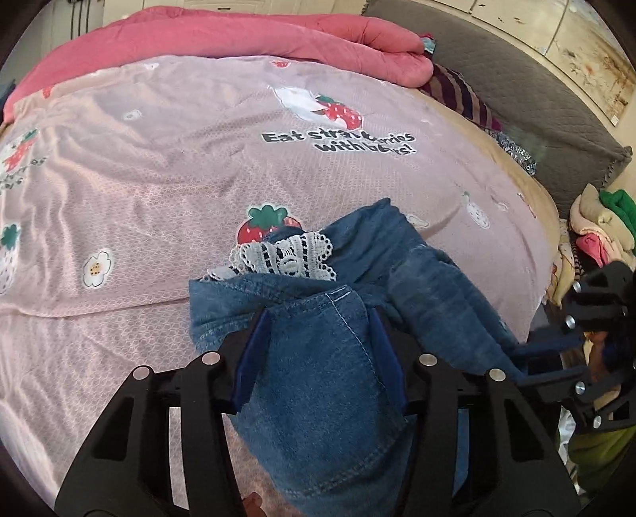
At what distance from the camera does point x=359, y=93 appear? About 17.9 in
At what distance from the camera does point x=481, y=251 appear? About 10.5 in
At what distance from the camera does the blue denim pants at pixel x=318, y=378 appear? About 4.0 in
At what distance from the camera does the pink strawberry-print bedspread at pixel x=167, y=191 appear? About 7.5 in
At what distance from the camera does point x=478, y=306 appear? About 4.5 in
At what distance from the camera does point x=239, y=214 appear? About 8.1 in
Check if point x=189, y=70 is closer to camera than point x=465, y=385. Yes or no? No
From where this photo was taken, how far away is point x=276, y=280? About 5.4 in
